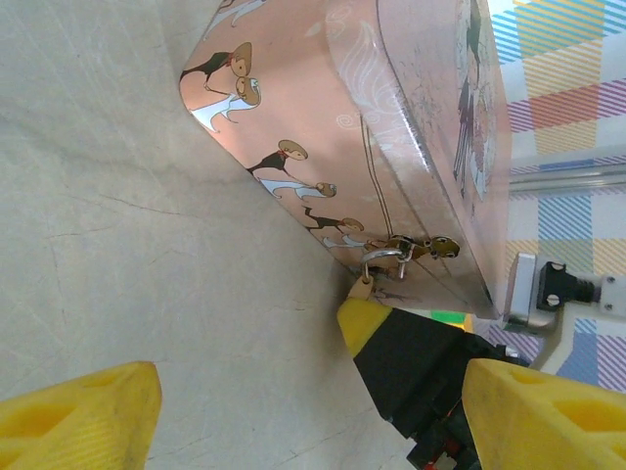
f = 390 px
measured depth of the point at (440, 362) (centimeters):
19.4
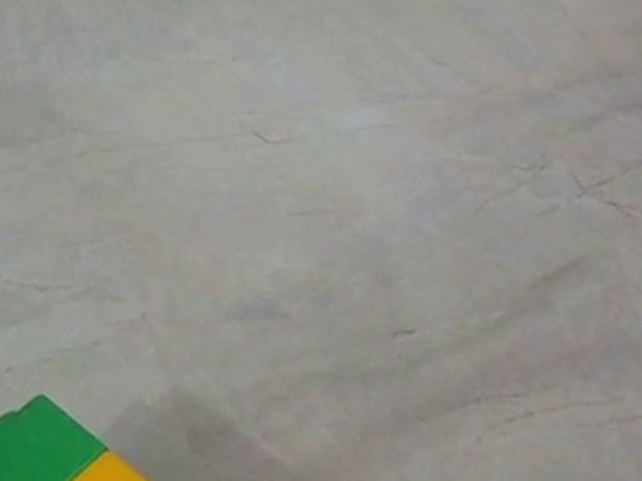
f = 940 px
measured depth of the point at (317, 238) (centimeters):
22.9
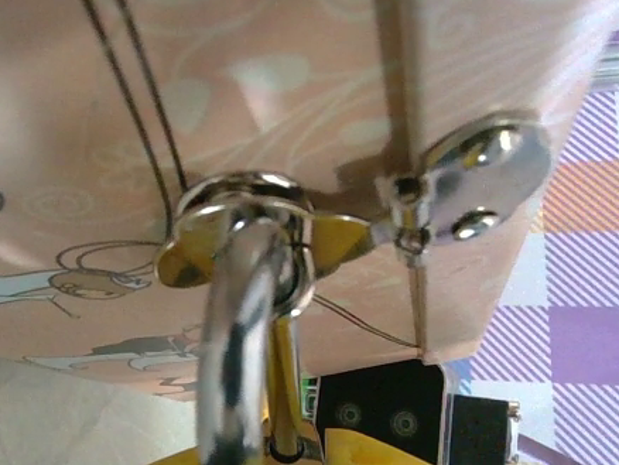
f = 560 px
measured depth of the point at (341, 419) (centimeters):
18.6
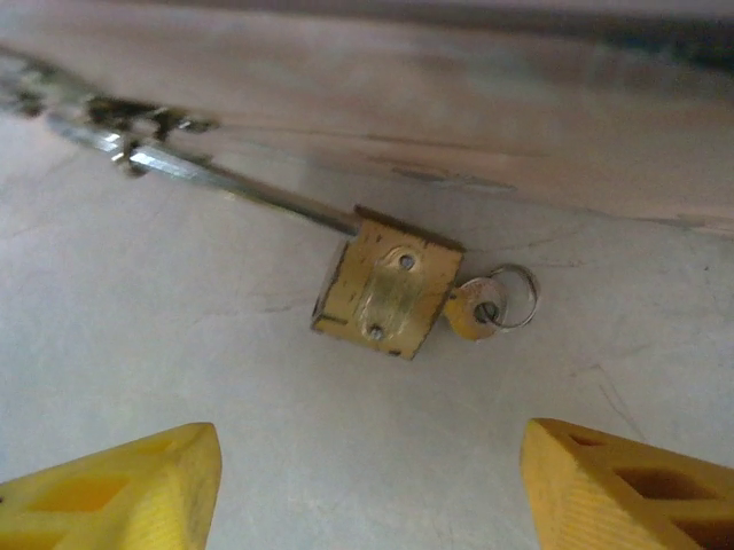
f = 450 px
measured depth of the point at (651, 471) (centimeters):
7.0
